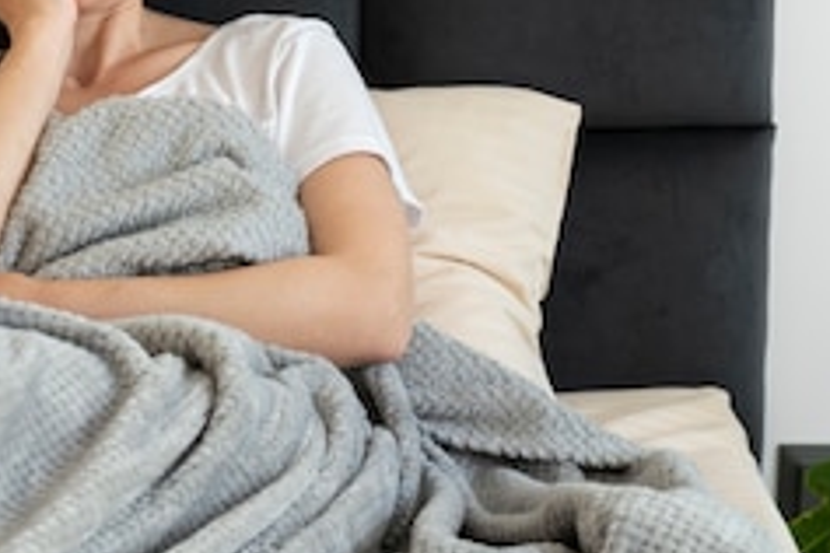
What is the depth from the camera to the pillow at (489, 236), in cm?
196.8
